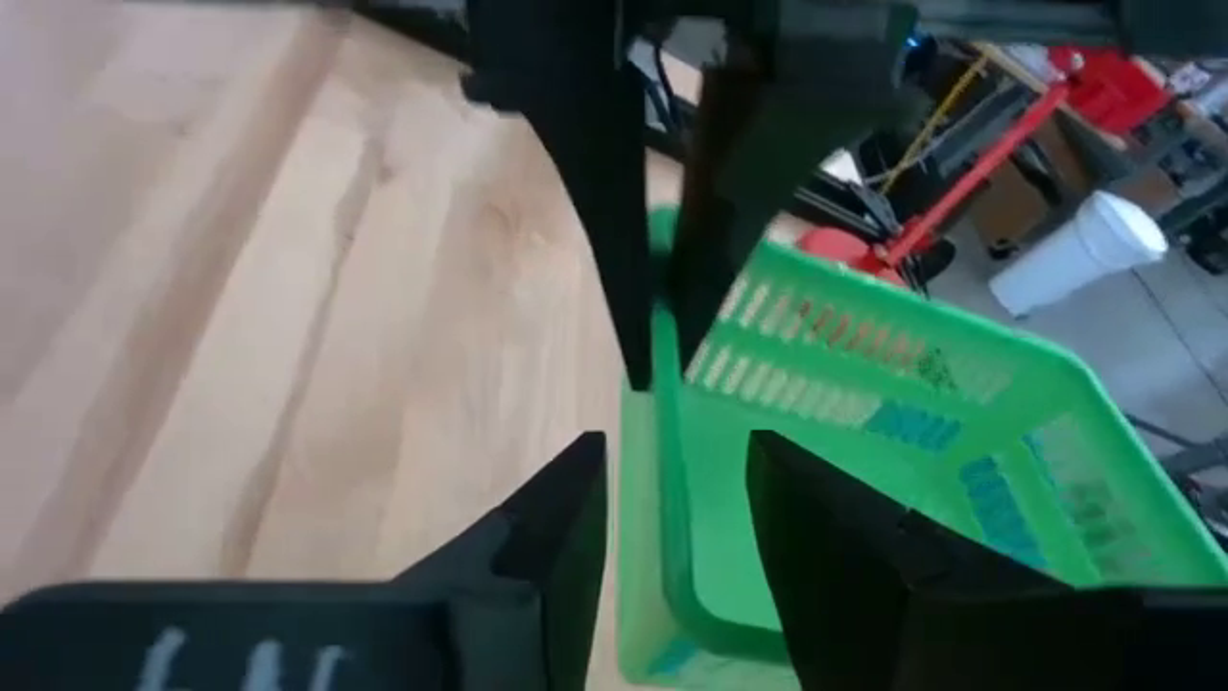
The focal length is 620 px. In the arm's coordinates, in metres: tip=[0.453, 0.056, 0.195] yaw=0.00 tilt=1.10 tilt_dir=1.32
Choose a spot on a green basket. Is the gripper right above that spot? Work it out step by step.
Green basket: pixel (948, 405)
Spot straight below the gripper: (678, 454)
Gap right in the image ≈ 0.119 m
Gap up in the image ≈ 0.058 m
Image right, in the arm's axes = (cos(yaw), sin(yaw)) = (cos(0.00), sin(0.00)) = (1.000, 0.000)
Image up, in the arm's axes = (-sin(yaw), cos(yaw)) = (0.000, 1.000)
Move = gap right × image right + gap up × image up = 0.119 × (1.000, 0.000) + 0.058 × (0.000, 1.000) = (0.119, 0.058) m
New position = tip + move = (0.453, 0.056) + (0.119, 0.058) = (0.572, 0.114) m
Length of the move = √(0.119² + 0.058²) = 0.132 m
Lined up (within 0.02 m)? 0.132 ≥ 0.02, so no
